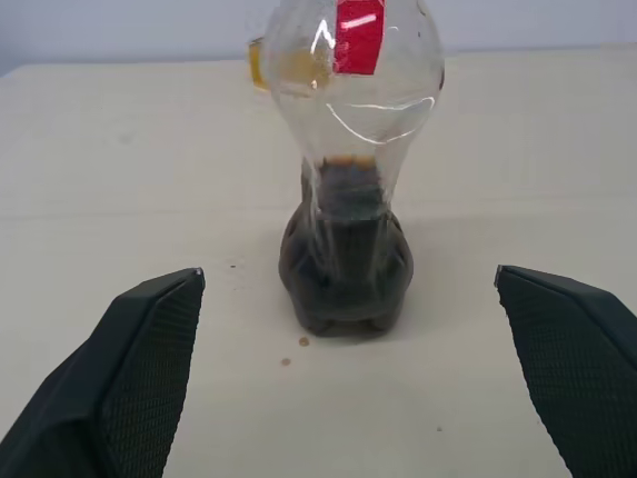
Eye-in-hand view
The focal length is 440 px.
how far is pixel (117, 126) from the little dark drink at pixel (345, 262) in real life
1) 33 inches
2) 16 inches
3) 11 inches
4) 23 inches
3
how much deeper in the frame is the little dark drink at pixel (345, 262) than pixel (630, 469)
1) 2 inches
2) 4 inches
2
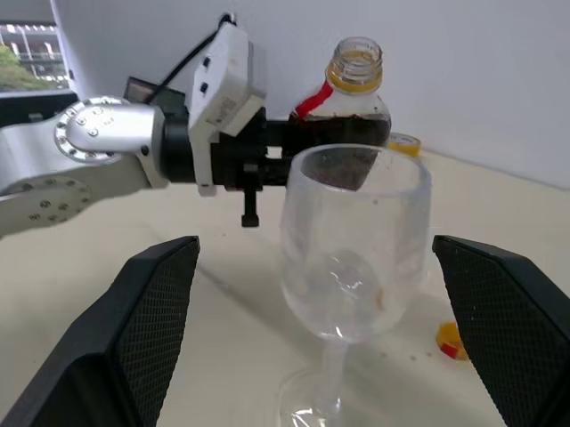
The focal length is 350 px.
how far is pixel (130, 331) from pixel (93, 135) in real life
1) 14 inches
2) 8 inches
2
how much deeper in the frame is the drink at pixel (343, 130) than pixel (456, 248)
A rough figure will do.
5 inches
